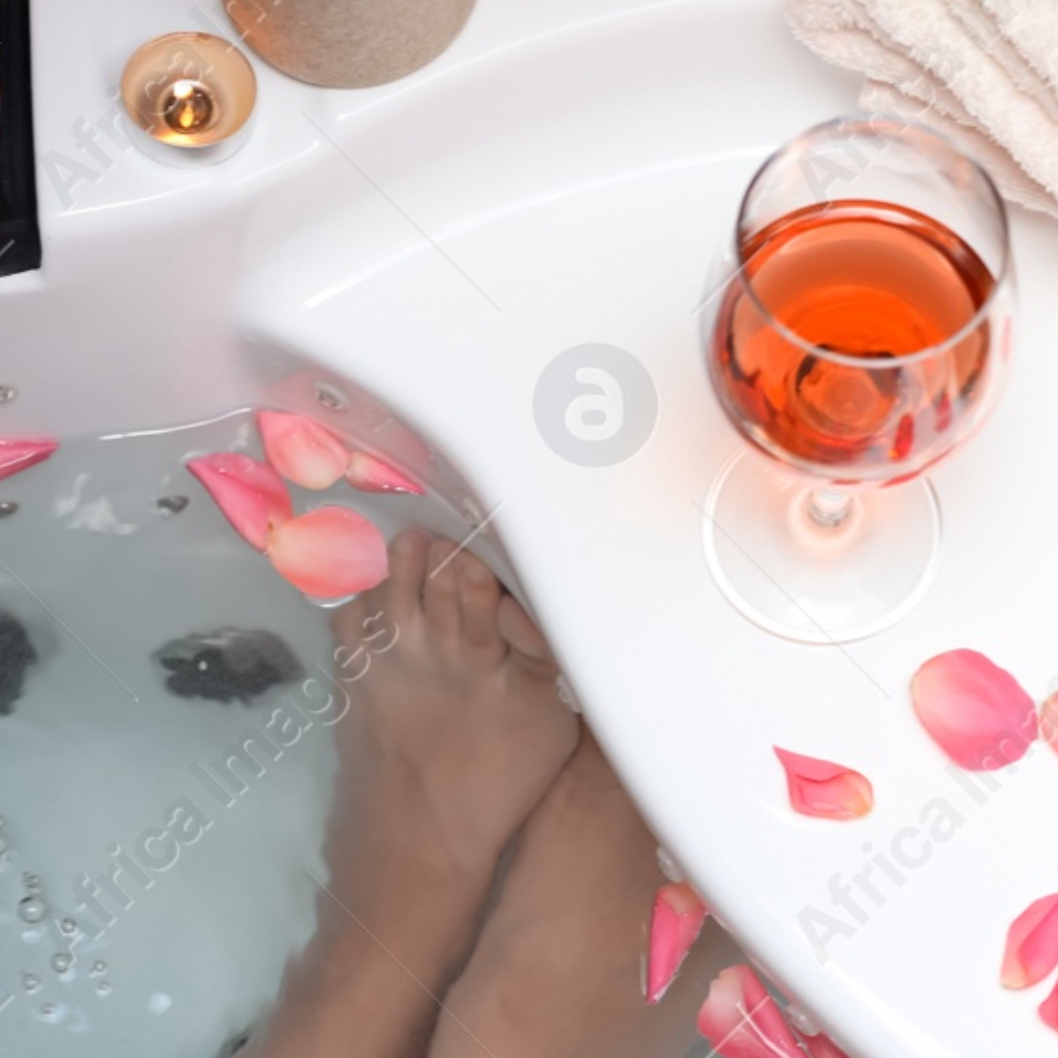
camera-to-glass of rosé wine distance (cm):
76.0
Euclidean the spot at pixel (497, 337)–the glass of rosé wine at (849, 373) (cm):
15.4
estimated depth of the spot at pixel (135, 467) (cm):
104.3
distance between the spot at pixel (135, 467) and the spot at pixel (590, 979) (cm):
27.2
